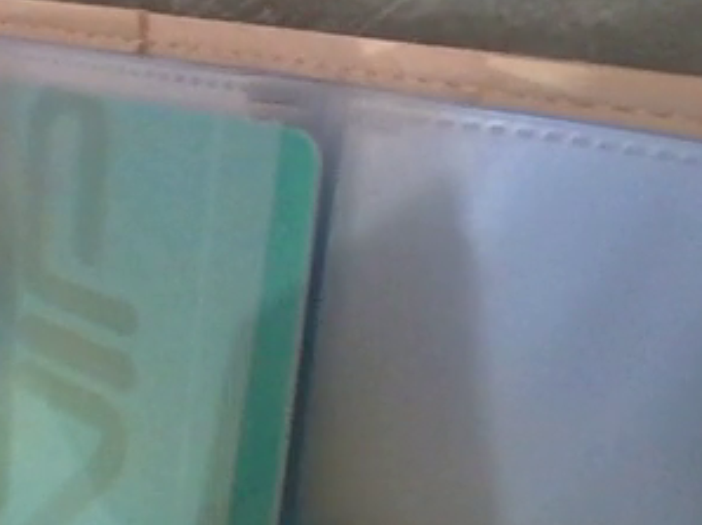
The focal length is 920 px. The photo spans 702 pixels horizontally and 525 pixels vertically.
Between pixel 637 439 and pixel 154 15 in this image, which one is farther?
pixel 154 15

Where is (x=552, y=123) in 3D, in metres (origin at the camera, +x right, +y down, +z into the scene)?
(0.017, -0.012, 0.083)

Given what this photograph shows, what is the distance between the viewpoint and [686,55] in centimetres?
7.8

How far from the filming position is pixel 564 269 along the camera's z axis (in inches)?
3.24

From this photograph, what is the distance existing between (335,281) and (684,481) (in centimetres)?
3.6

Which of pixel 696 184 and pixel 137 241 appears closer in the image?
pixel 696 184

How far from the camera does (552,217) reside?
83mm

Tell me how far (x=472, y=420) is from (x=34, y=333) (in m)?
0.057

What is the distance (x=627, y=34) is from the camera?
8.0 centimetres

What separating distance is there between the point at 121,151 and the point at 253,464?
0.123ft

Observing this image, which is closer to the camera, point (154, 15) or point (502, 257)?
point (502, 257)

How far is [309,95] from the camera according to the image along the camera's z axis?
0.095 metres

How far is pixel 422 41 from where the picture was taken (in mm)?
90

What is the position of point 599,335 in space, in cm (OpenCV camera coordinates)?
(2.1, 0.6, 8.1)

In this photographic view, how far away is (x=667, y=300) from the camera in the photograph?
79 mm

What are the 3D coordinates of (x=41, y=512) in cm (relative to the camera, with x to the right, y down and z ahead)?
(-3.9, 3.2, 11.3)

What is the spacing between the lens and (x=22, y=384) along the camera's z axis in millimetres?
114

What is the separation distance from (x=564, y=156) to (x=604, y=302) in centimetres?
1.3

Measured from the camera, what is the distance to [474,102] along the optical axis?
3.43 inches

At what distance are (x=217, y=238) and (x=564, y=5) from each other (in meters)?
0.040

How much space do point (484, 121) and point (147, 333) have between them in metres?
0.043
